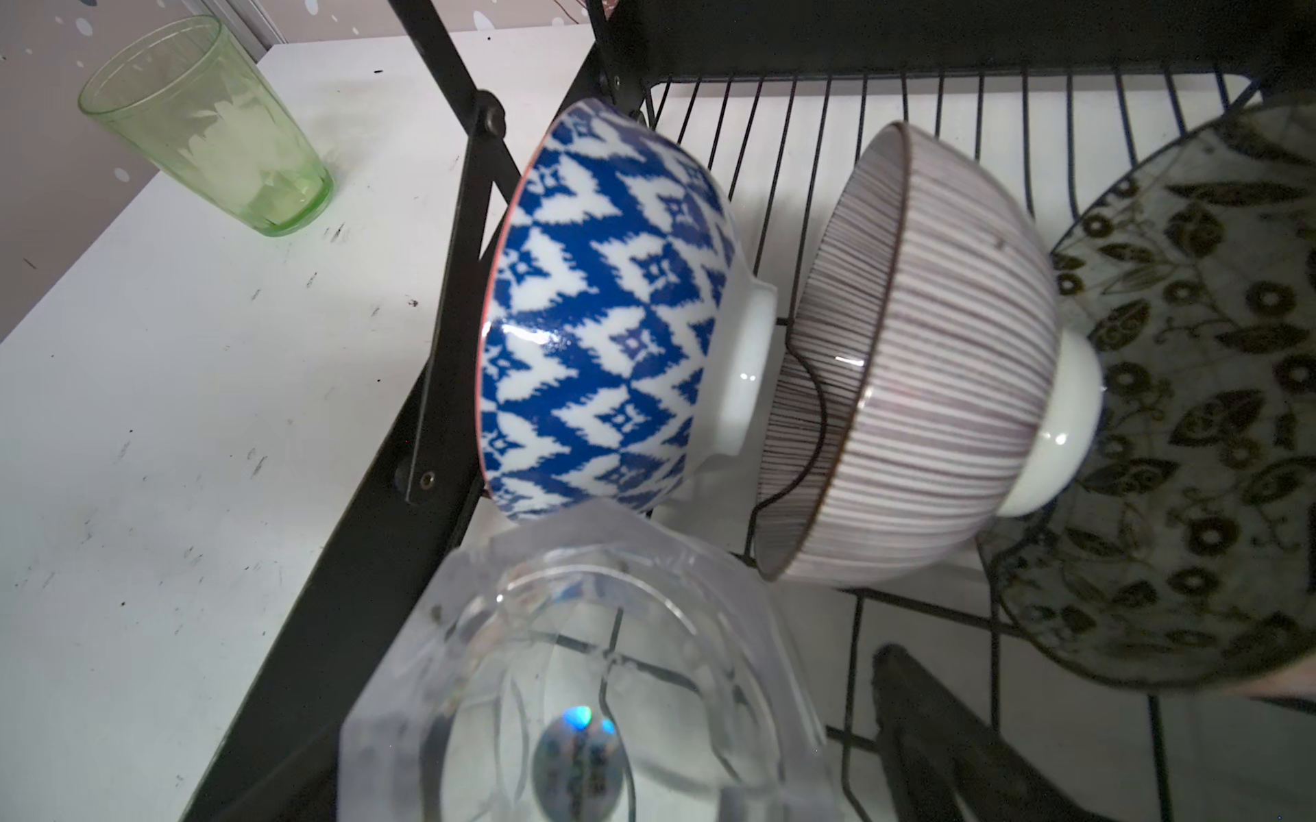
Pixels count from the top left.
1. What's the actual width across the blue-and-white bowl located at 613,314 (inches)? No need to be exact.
Somewhere near 2 inches.
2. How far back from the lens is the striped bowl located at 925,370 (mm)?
Roughly 77 millimeters.
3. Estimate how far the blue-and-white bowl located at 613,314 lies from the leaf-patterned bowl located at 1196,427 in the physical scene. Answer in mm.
About 168 millimeters, straight-line.
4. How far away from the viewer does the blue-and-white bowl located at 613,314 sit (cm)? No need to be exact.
It's roughly 9 centimeters from the lens.
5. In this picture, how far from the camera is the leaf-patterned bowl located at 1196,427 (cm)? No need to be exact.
13 centimeters.
